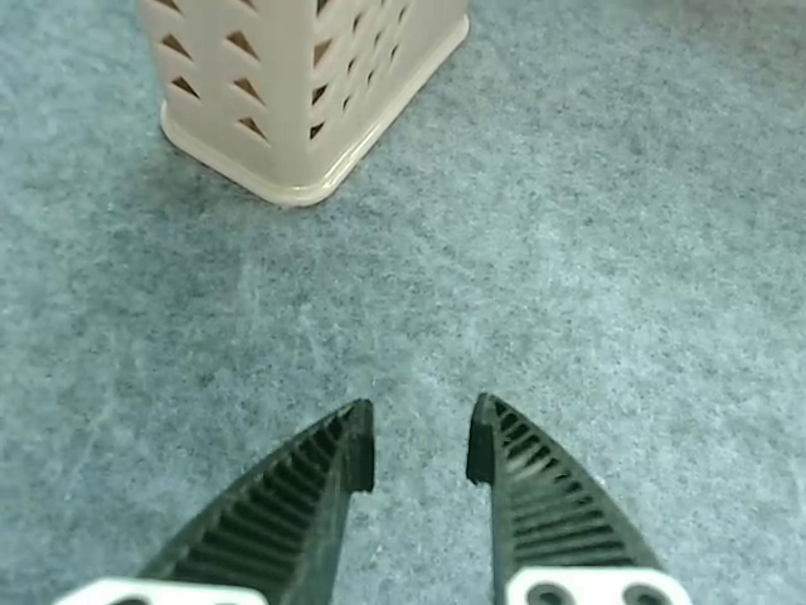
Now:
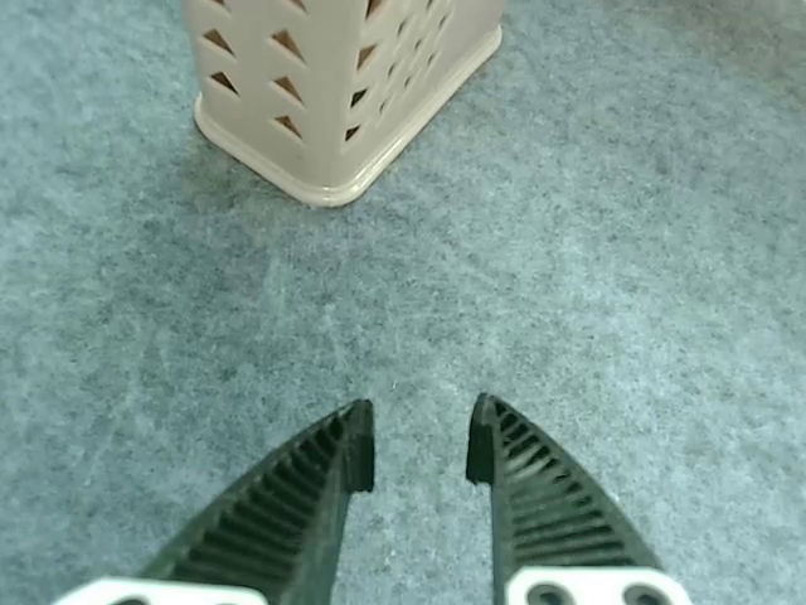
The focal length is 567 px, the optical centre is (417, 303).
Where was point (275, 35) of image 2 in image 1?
[230, 37]
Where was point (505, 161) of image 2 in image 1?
[477, 151]
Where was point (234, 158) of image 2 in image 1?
[203, 163]
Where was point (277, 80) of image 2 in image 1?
[237, 81]
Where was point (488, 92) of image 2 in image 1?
[457, 83]
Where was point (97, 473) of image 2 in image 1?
[77, 487]
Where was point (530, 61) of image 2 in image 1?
[499, 49]
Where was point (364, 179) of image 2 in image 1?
[335, 176]
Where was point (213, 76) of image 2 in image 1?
[174, 81]
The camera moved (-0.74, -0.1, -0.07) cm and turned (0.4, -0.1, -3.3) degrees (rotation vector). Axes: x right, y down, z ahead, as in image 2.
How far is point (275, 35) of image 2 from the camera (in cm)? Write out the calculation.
Match in image 1: (230, 37)
Lens distortion: small
Corrected for the turn = (230, 37) rotated by (-0.4, 0.1, 3.3) degrees = (247, 32)
Parallax in x = 247 - 275 = -28 px
Pixels from centre = 247 - 417 = -170 px
Depth = (focal length * move right - pixels from centre * move ahead) / parallax = (567 * (-0.74) - (-170) * (-0.07)) / (-28) = (-419.58 - 11.9) / (-28) = -431.48 / (-28) = 15.4 cm
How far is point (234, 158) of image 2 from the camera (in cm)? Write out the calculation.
Match in image 1: (203, 163)
Lens distortion: small
Corrected for the turn = (203, 163) rotated by (-0.4, 0.1, 3.3) degrees = (213, 155)
Parallax in x = 213 - 234 = -21 px
Pixels from centre = 213 - 417 = -204 px
Depth = (focal length * move right - pixels from centre * move ahead) / parallax = (567 * (-0.74) - (-204) * (-0.07)) / (-21) = (-419.58 - 14.28) / (-21) = -433.86 / (-21) = 20.7 cm
